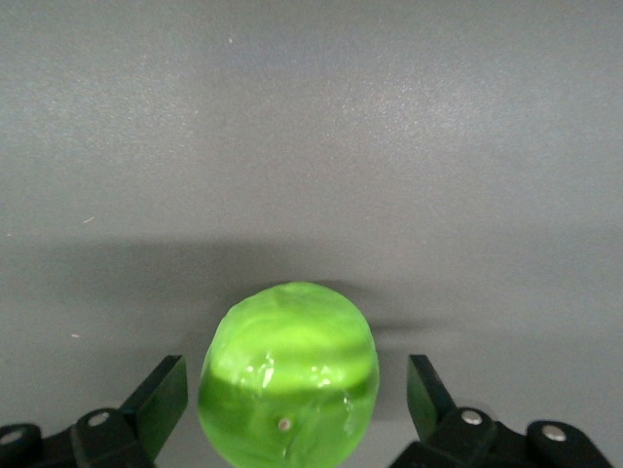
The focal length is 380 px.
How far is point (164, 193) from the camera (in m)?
0.182
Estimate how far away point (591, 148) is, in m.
0.181
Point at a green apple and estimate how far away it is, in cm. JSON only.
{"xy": [288, 389], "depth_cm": 12.3}
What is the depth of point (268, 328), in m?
0.133
